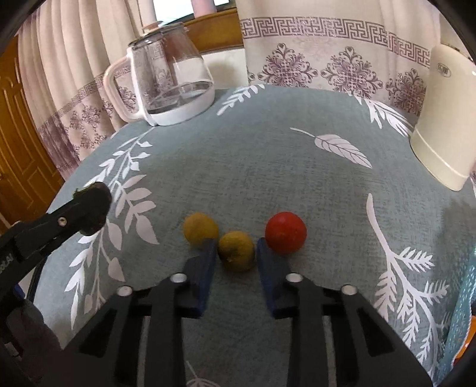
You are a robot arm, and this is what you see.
grip width for the red fruit at 286,232 - 28 mm
depth of the yellow fruit at 236,250 - 114 mm
depth of the red fruit at 286,232 - 113 mm
